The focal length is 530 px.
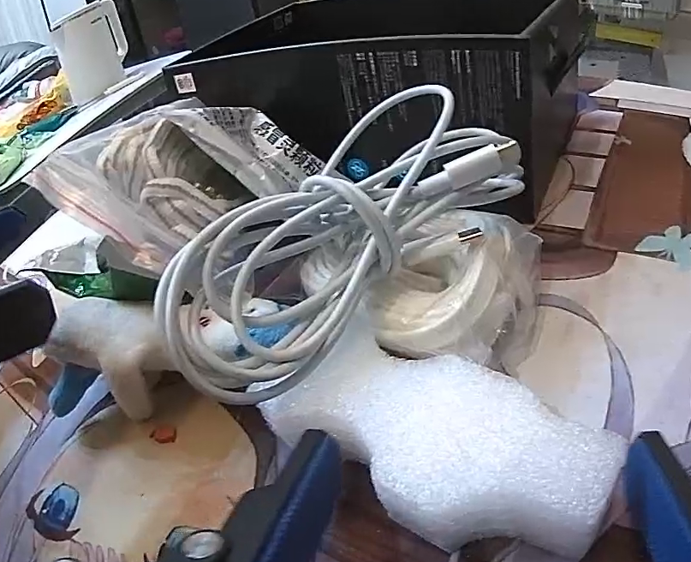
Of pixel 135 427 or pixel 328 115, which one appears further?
pixel 328 115

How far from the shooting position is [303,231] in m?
0.145

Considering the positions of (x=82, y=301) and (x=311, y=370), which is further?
(x=82, y=301)

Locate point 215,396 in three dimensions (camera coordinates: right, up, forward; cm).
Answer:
(-3.1, -2.6, 11.9)

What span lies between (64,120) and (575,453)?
4.089ft

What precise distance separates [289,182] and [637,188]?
14.4cm

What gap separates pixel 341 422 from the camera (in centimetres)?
12.0

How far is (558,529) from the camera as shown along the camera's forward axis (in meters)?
0.090

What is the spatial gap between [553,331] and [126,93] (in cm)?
111.6

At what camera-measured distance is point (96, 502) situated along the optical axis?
14.5 centimetres

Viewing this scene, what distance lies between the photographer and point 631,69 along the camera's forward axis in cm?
31.8

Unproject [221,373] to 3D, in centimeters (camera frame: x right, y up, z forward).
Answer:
(-2.9, -2.1, 11.9)

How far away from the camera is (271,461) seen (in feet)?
0.468

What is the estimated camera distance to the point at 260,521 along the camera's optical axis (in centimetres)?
8.4

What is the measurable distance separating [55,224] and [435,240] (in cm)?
28.8

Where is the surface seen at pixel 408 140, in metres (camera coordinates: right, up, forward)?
(0.023, 0.054, 0.199)

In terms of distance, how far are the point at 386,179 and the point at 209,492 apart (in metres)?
0.101

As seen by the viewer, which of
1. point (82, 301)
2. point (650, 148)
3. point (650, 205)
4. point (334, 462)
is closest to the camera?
point (334, 462)

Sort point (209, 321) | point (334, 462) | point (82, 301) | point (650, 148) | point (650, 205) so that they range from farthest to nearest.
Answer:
point (650, 148)
point (650, 205)
point (82, 301)
point (209, 321)
point (334, 462)

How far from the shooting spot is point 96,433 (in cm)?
16.8

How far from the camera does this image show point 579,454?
0.309ft

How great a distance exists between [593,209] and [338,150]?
0.341ft
